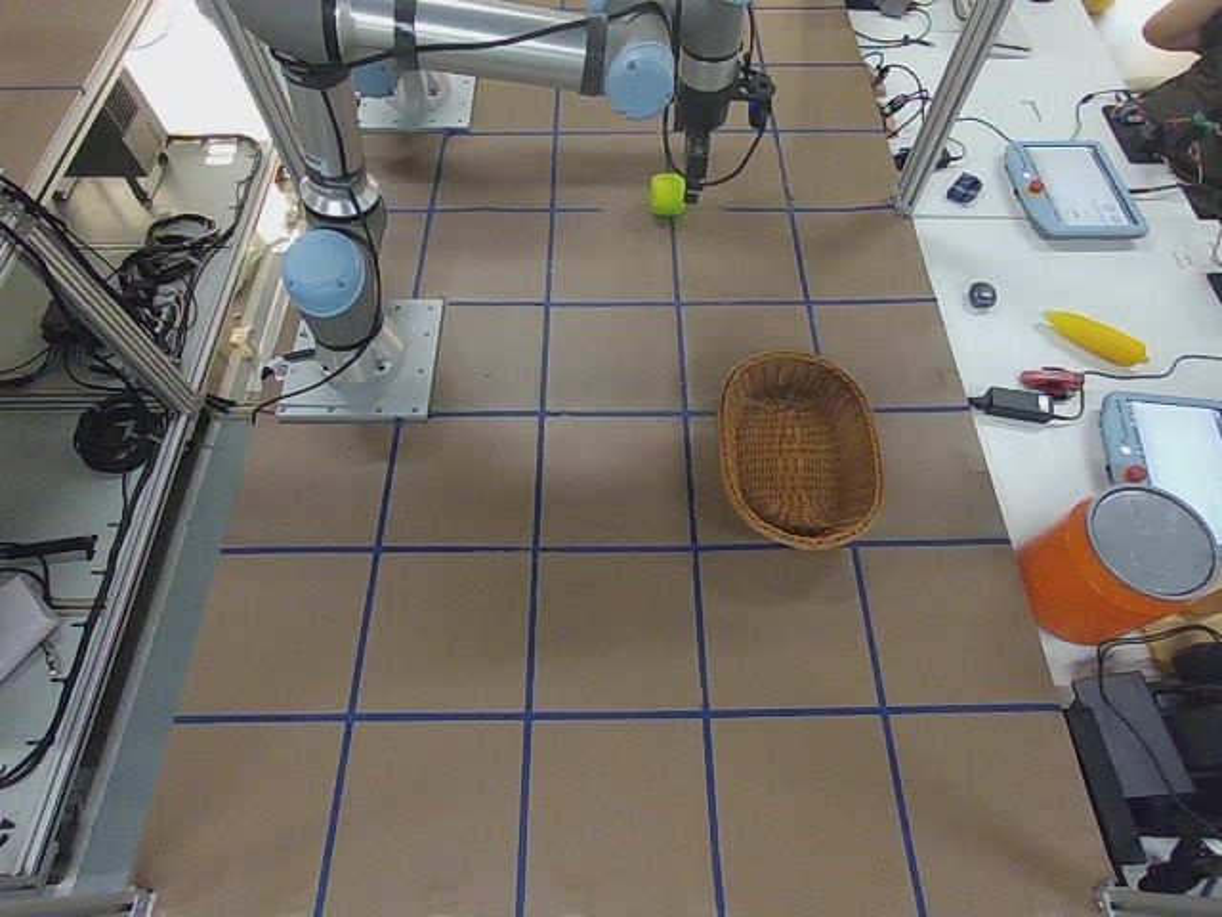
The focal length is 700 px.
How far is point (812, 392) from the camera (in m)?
1.171
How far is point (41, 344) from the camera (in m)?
2.061
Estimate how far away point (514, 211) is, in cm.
141.7
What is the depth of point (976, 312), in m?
1.380
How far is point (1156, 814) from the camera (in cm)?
89.4
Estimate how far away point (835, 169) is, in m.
1.476
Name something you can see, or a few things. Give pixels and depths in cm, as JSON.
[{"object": "dark round puck", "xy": [980, 295], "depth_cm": 138.7}, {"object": "aluminium frame post", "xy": [980, 39], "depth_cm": 109.8}, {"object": "red small tool", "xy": [1053, 381], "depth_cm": 127.3}, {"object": "yellow toy corn", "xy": [1112, 346], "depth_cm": 129.6}, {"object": "wicker basket", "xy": [802, 467], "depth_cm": 111.1}, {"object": "black power adapter", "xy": [1011, 402], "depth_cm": 125.7}]
